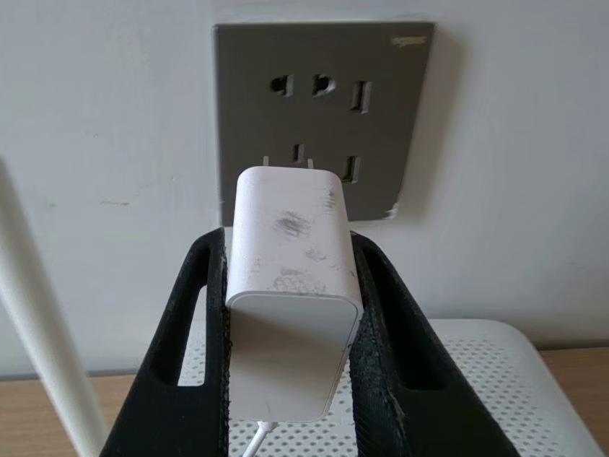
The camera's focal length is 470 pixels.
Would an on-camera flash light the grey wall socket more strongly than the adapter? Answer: no
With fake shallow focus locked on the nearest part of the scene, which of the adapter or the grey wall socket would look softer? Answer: the grey wall socket
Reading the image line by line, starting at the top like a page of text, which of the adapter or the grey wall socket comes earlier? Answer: the grey wall socket
